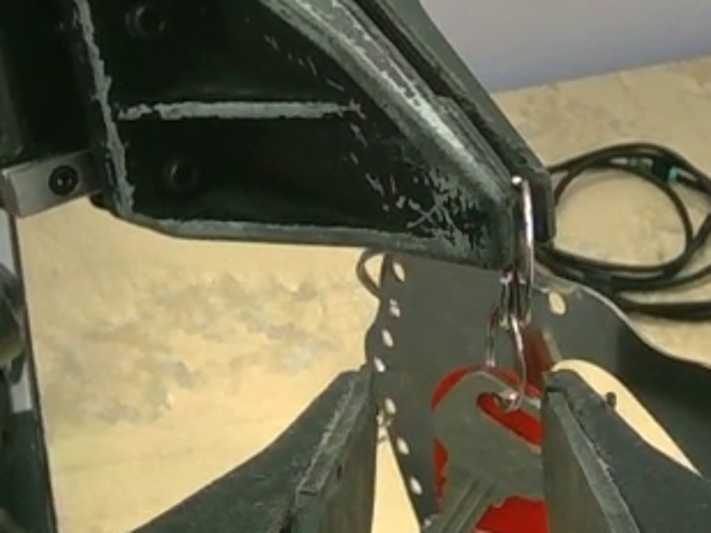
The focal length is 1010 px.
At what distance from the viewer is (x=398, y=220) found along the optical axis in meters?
0.168

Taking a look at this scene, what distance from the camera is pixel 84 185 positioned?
20.0 cm

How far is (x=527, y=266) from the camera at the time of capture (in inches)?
6.24

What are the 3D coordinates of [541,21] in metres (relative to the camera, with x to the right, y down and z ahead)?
(0.161, -0.212, 0.845)

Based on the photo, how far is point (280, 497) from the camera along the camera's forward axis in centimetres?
9.5

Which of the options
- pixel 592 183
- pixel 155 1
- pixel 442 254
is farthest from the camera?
pixel 592 183

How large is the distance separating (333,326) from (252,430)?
0.091 m

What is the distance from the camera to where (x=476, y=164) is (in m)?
0.155

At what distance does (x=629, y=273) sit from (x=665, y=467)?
576 mm

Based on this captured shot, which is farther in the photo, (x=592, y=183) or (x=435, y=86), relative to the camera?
(x=592, y=183)

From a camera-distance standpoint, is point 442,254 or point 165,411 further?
point 165,411

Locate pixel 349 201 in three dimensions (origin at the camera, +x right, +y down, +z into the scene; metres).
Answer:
(-0.001, -0.011, 0.175)

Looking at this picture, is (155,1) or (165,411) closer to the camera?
(155,1)

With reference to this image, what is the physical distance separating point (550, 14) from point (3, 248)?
1.553 feet

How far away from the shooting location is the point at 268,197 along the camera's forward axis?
187 millimetres

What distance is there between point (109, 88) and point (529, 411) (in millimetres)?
95

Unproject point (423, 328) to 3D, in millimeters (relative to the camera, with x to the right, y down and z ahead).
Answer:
(13, 11, 181)

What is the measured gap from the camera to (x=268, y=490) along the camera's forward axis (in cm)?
9.7

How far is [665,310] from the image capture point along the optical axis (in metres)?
0.637

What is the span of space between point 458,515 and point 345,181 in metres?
0.064

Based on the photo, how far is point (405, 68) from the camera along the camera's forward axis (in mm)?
163

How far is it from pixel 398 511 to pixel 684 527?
0.468 m

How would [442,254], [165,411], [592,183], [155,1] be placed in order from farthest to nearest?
[592,183], [165,411], [155,1], [442,254]
